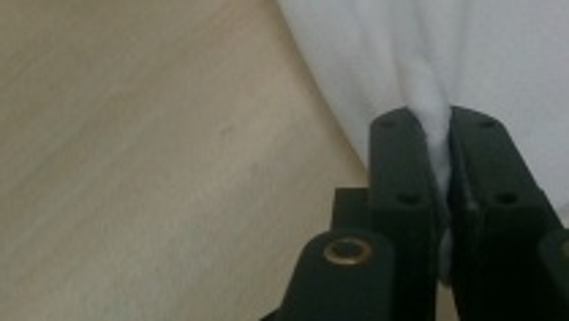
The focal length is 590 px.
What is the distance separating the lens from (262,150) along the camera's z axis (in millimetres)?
125

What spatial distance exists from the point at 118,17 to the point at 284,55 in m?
0.039

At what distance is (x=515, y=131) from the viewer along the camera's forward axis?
0.119 m

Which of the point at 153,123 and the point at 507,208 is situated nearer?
the point at 507,208

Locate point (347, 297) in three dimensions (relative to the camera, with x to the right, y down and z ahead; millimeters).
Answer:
(7, 14, 62)

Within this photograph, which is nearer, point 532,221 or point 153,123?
point 532,221

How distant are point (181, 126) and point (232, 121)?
1.0cm

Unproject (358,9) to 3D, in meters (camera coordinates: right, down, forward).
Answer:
(0.016, -0.033, 0.128)

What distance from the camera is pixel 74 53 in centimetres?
13.3

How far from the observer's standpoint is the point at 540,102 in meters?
0.124

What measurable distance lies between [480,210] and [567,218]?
0.152 feet

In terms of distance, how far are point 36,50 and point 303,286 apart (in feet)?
0.312

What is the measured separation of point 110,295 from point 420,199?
0.212 ft

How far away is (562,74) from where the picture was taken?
0.129 meters

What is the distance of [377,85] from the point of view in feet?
0.382

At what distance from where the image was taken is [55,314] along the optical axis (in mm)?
113

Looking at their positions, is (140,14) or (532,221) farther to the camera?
(140,14)

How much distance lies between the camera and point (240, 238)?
118 millimetres

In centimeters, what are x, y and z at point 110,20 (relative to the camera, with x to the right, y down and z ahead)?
(-3.8, -3.1, 13.6)

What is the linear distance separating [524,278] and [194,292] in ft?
0.206

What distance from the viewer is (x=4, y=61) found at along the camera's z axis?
0.132m
